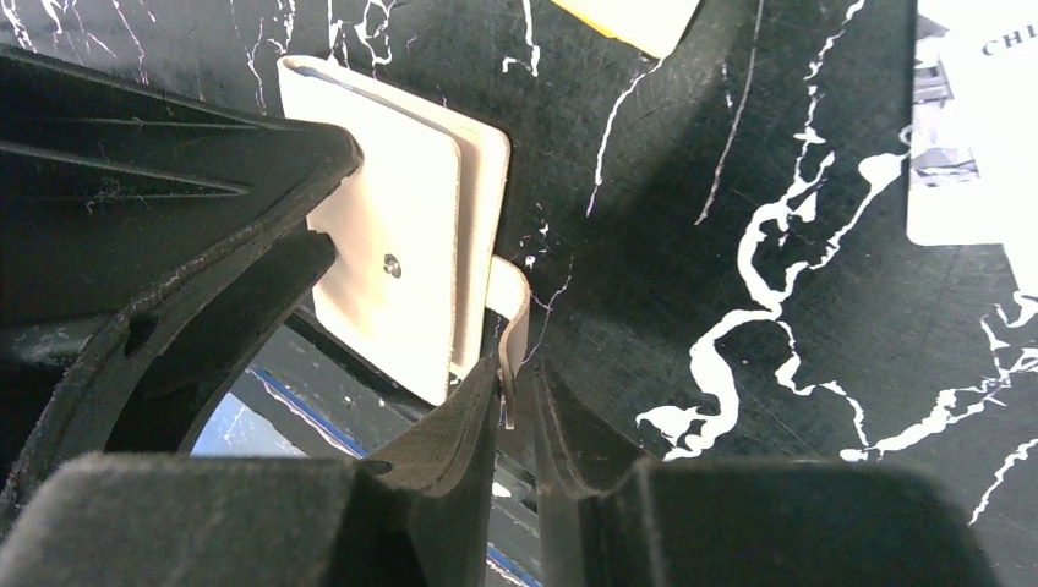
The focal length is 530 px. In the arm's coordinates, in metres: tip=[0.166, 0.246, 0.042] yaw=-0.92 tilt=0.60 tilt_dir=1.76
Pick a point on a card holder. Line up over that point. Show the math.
Card holder: pixel (409, 286)
Where the gripper would land: (563, 310)
Gap right in the image ~ -0.049 m
Gap up in the image ~ 0.001 m
Image right, in the arm's axes = (cos(yaw), sin(yaw)) = (cos(-0.92), sin(-0.92)) = (0.606, -0.796)
Image up, in the arm's axes = (-sin(yaw), cos(yaw)) = (0.796, 0.606)
Move = gap right * image right + gap up * image up = -0.049 * (0.606, -0.796) + 0.001 * (0.796, 0.606) = (-0.029, 0.040) m
New position = tip + move = (0.166, 0.246) + (-0.029, 0.040) = (0.137, 0.286) m
Length of the move = sqrt((-0.029)**2 + 0.040**2) = 0.049 m
Lined up before moving (within 0.02 m)? 0.049 >= 0.02, so no
